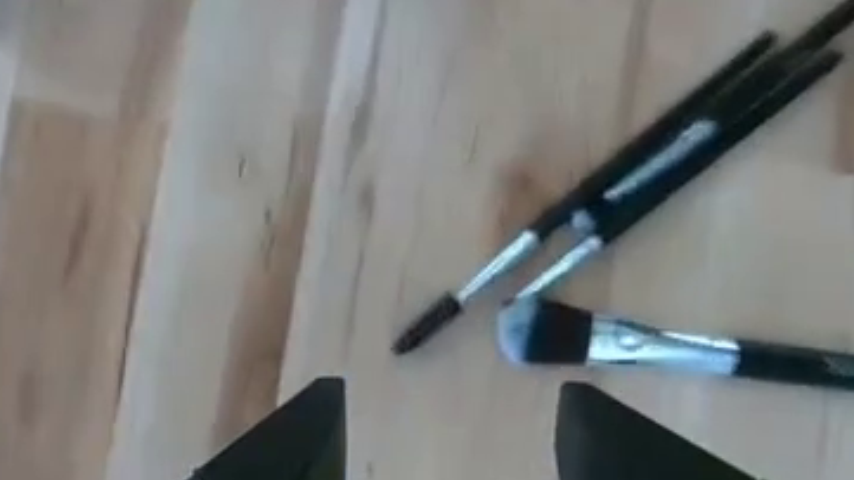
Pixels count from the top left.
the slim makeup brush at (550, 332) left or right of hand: right
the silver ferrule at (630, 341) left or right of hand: right
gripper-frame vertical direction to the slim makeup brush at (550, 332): down
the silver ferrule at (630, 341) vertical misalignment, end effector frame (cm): 4.1 down
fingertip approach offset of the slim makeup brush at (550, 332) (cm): 12.0
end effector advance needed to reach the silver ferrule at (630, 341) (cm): 12.0
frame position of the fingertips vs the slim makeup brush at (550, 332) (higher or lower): lower
